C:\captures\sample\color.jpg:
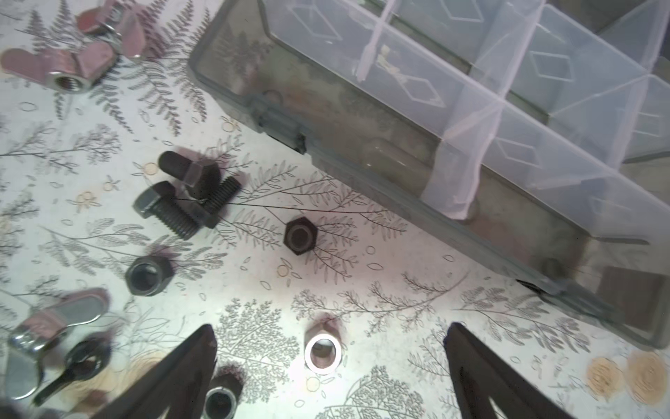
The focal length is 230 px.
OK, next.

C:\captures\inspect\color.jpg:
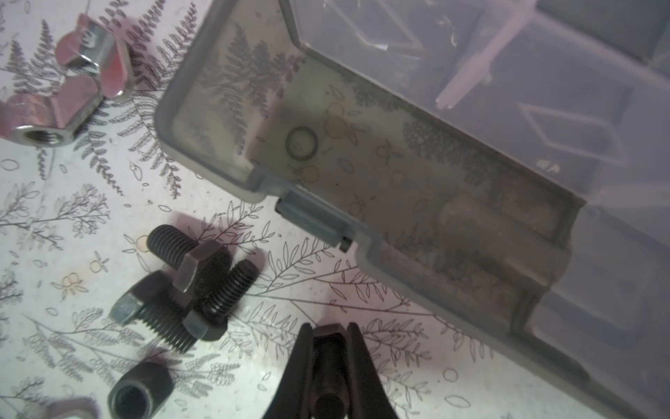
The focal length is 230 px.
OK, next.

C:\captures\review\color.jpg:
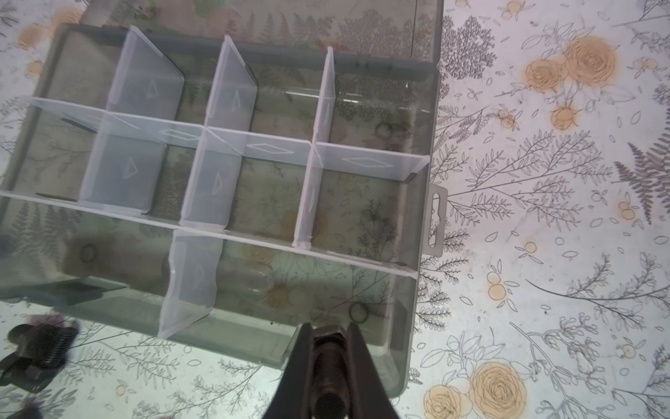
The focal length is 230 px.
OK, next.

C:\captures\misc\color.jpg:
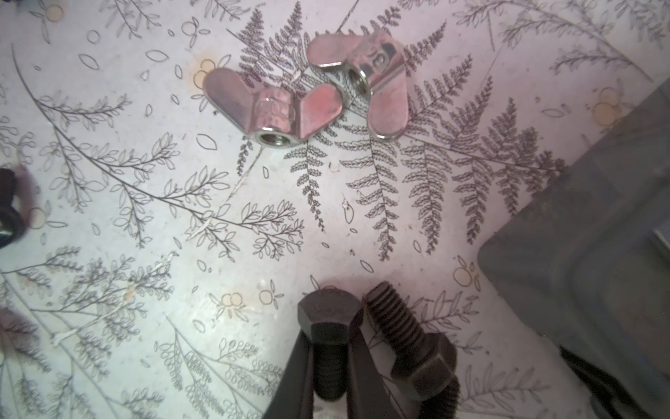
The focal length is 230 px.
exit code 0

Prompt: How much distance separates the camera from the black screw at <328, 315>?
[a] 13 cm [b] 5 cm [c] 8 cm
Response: [c] 8 cm

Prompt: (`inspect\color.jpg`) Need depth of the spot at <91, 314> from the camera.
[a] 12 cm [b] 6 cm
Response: [a] 12 cm

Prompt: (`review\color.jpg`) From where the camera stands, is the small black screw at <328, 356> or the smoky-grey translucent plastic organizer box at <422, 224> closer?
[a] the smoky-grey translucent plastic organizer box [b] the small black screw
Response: [b] the small black screw

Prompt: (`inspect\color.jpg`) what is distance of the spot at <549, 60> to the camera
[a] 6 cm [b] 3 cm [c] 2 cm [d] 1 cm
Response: [a] 6 cm

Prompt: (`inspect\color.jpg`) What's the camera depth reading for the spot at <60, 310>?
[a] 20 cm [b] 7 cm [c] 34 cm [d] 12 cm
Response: [d] 12 cm

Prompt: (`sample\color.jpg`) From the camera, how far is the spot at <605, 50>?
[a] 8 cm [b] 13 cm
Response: [b] 13 cm

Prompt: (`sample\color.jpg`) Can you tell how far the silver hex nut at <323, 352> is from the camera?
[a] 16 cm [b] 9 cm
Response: [a] 16 cm

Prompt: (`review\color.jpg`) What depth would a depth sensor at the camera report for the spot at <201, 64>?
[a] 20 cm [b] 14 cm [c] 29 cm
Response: [a] 20 cm

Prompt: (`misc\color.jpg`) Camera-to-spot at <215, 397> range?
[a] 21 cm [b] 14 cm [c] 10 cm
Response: [c] 10 cm

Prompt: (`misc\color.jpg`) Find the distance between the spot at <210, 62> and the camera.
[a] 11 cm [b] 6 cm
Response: [a] 11 cm

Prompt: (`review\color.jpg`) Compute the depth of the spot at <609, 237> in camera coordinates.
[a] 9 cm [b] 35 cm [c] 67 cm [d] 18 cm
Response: [d] 18 cm

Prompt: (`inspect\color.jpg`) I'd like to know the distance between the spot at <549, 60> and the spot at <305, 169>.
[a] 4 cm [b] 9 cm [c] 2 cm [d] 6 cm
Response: [b] 9 cm

